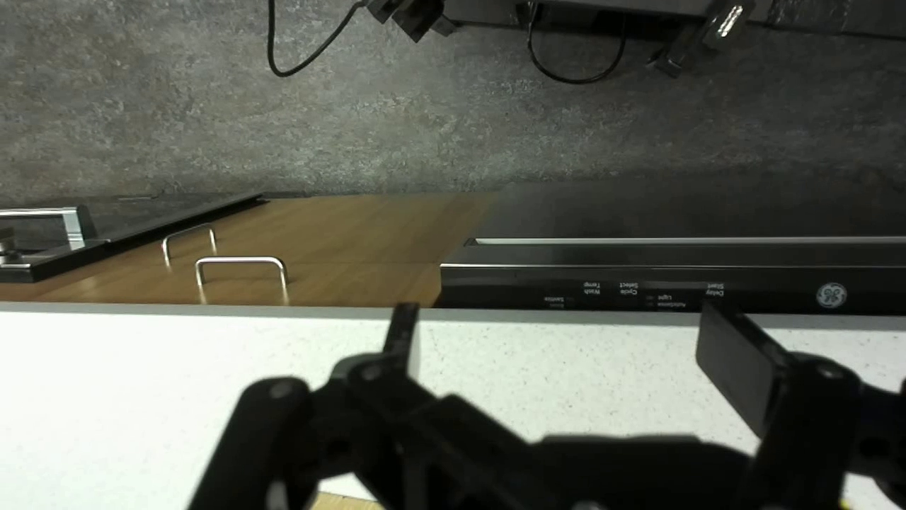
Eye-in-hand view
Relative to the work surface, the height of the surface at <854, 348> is 0.000 meters.
